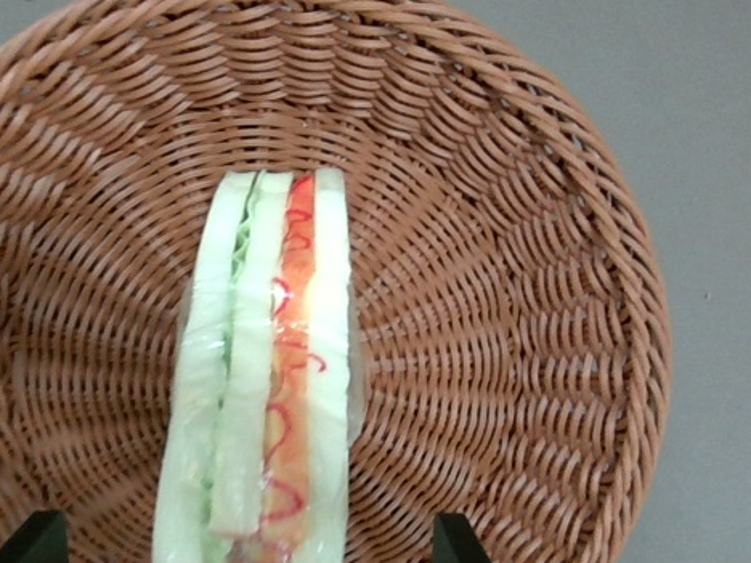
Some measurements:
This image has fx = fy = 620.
Scanning sideways across the image, starting from which edge, left or right, would the basket at x=507, y=300 turn up sooner?

Right

Would pulling the sandwich at x=260, y=388 to the left bring it closer to the centre of the photo?

No

